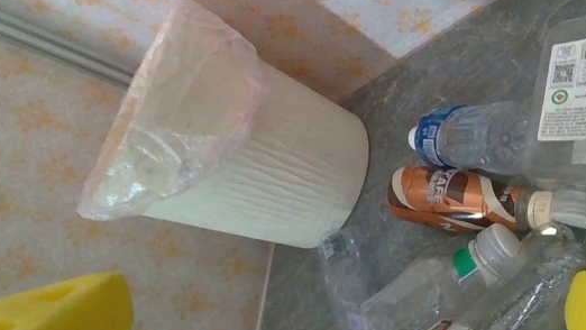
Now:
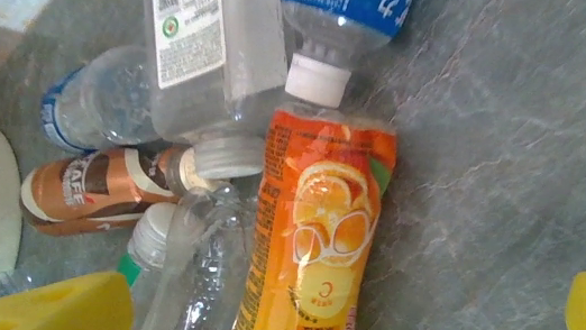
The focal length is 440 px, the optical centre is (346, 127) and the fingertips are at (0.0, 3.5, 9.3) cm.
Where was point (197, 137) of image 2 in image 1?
[556, 185]
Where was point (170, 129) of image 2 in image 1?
[535, 172]
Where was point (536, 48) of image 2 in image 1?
out of view
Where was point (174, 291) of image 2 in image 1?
[495, 296]
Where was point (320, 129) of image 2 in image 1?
out of view
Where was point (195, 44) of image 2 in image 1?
[582, 116]
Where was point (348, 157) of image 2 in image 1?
out of view
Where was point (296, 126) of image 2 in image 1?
out of view
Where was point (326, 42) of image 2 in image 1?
out of view
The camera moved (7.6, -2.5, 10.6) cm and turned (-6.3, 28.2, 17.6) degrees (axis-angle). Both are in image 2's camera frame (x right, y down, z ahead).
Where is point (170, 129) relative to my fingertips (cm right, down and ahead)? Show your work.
In image 1: (535, 172)
Lens distortion: small
Without the rotation = (535, 172) rotated by (6.3, -28.2, -17.6) degrees = (308, 99)
Shift in x = 308 - 170 = 138 px
Pixels from centre = 308 - 346 = -38 px
Depth = (focal length × move right - pixels from centre × move ahead) / shift = (440 × 7.6 - (-38) × 10.6) / 138 = (3344 - (-402.8)) / 138 = 3746.8 / 138 = 27.2 cm
Right of the camera = (x - centre x) × depth / focal length = (170 - 346) × 27.2 / 440 = -10.9 cm
Down from the camera = (y - centre y) × depth / focal length = (129 - 127) × 27.2 / 440 = 0.1 cm
From the fingertips = (right, down, depth) - fingertips = (-10.9, 0.1, 27.2) - (0.0, 3.5, 9.3) = (-10.9, -3.4, 17.9) cm
If I closed now, would that point be between the fingertips? no
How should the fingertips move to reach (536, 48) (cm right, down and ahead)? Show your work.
In image 1: out of view, so can't triangulate
Estimated depth ≈ 20.4 cm
Right of the camera = (x - centre x) × depth / focal length = (536 - 346) × 20.4 / 440 = 8.8 cm
Down from the camera = (y - centre y) × depth / focal length = (48 - 127) × 20.4 / 440 = -3.7 cm
From the fingertips = (right, down, depth) - fingertips = (8.8, -3.7, 20.4) - (0.0, 3.5, 9.3) = (8.8, -7.2, 11.1) cm
If I closed now, would that point be between the fingertips? no
